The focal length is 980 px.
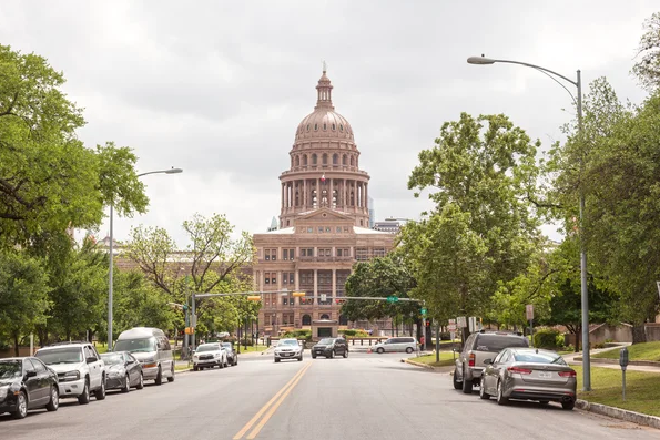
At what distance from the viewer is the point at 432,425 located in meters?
17.3

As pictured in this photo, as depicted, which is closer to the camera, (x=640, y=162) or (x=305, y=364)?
(x=640, y=162)

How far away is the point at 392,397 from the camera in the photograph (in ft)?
84.5

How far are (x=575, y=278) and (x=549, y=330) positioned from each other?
920 inches

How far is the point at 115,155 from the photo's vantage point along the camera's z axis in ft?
92.8

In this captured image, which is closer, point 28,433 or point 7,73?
point 28,433

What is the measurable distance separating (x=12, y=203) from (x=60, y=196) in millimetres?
2198

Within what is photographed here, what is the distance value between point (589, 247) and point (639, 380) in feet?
21.0

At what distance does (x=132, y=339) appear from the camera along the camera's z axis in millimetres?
39055

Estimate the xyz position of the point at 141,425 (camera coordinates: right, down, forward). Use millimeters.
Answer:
(-3463, 3768, 18027)

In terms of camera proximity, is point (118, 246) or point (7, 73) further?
point (118, 246)

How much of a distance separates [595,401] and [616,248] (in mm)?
3809

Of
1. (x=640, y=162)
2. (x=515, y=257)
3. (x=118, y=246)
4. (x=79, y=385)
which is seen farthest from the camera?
(x=118, y=246)

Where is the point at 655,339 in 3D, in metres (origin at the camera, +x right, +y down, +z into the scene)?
(17.91, 6.60, 54.10)

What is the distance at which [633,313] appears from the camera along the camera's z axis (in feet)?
80.5

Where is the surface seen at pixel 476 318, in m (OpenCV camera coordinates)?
(7.57, 5.11, 50.78)

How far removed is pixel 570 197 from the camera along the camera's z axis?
25.1 metres

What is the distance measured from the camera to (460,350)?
32375mm

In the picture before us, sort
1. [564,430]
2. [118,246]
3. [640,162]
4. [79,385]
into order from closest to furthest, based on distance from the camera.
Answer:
[564,430] < [640,162] < [79,385] < [118,246]

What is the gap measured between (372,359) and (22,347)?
82.6 ft

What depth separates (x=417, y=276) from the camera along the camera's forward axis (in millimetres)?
54032

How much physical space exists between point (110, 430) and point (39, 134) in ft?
36.3

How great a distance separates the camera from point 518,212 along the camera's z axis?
169 ft
